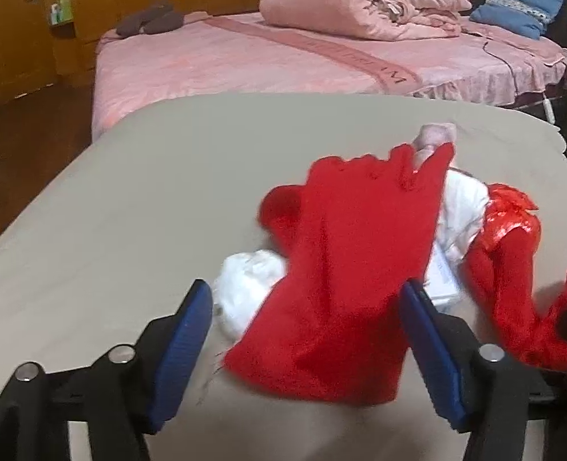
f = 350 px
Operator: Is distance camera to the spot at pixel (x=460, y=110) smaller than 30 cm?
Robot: No.
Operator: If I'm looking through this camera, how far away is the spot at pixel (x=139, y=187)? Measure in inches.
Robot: Looks like 11.1 in.
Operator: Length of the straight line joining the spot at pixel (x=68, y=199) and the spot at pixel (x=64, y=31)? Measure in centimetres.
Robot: 314.7 cm
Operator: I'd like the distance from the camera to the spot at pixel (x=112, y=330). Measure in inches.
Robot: The depth is 6.9 in.
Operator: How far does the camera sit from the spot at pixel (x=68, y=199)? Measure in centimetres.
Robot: Looks like 27.3 cm.
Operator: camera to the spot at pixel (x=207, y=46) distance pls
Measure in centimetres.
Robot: 101.1 cm, roughly.
